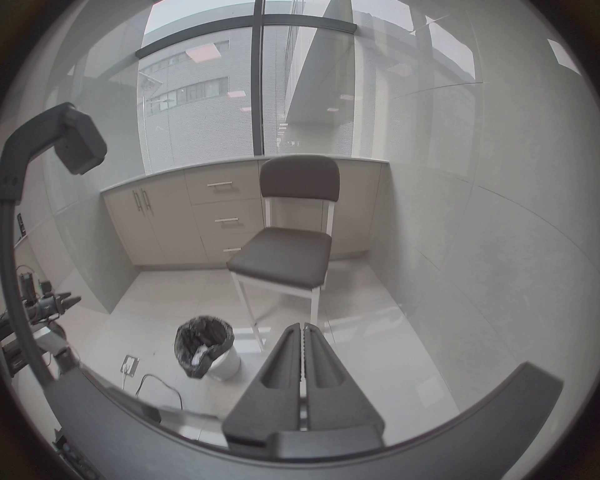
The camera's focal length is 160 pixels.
Question: Find the distance between the spot at (371, 148) and the camera. Tell me briefly.
Answer: The spot at (371, 148) lies at roughly 1.028 metres from the camera.

Question: So how far away from us is the spot at (262, 130) in this picture? Tell me briefly.
Answer: The spot at (262, 130) lies at roughly 1.094 metres from the camera.

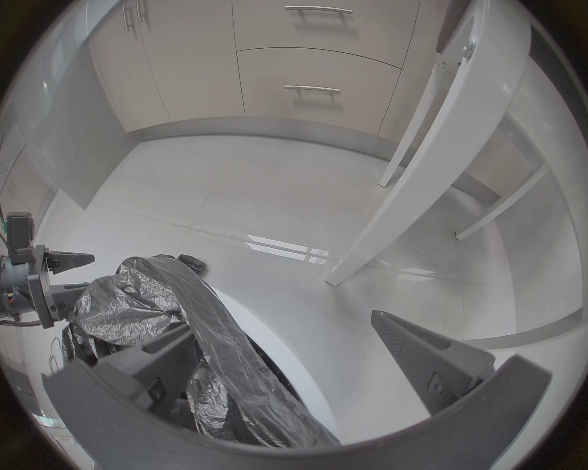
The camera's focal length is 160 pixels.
Question: Find the distance between the spot at (389, 152) and the camera. Tell me briefly.
Answer: The spot at (389, 152) lies at roughly 0.511 metres from the camera.

Question: So how far away from us is the spot at (255, 286) in this picture? Tell me briefly.
Answer: The spot at (255, 286) lies at roughly 0.322 metres from the camera.

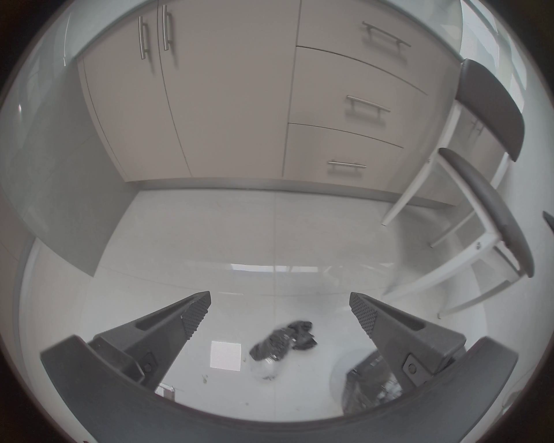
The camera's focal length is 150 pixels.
Question: Find the distance between the spot at (320, 294) and the camera. Tell me briefly.
Answer: The spot at (320, 294) lies at roughly 0.432 metres from the camera.

Question: So how far away from us is the spot at (307, 204) in this picture? Tell me briefly.
Answer: The spot at (307, 204) lies at roughly 0.665 metres from the camera.

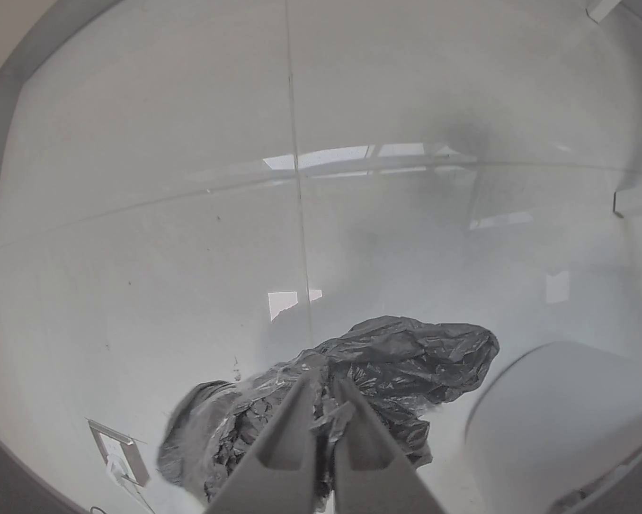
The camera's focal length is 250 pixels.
Question: Find the distance between the spot at (346, 96) and the camera. Tell me briefly.
Answer: The spot at (346, 96) lies at roughly 0.207 metres from the camera.

Question: So how far away from us is the spot at (364, 203) in this picture? Tell me briefly.
Answer: The spot at (364, 203) lies at roughly 0.209 metres from the camera.

